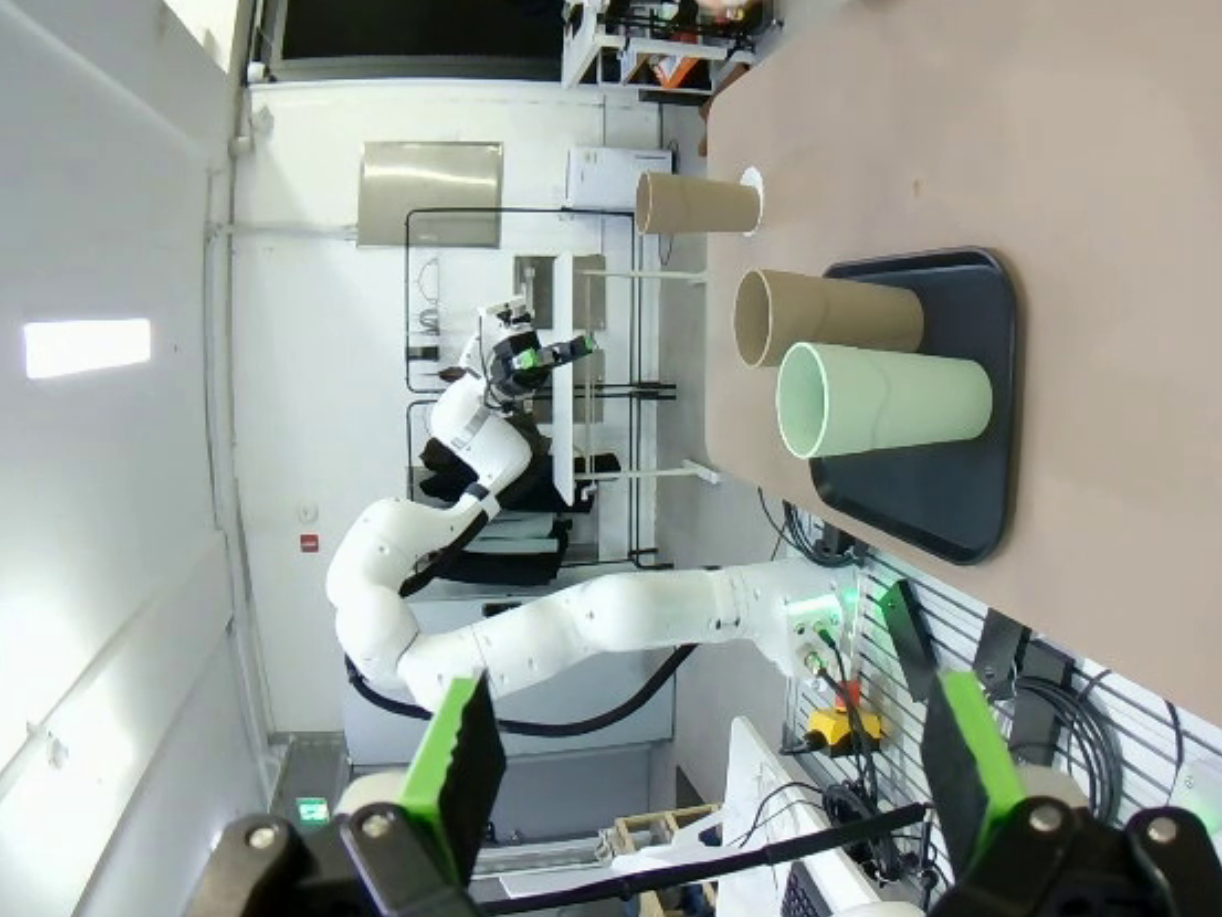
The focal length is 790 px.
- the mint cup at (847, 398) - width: 7.2 cm.
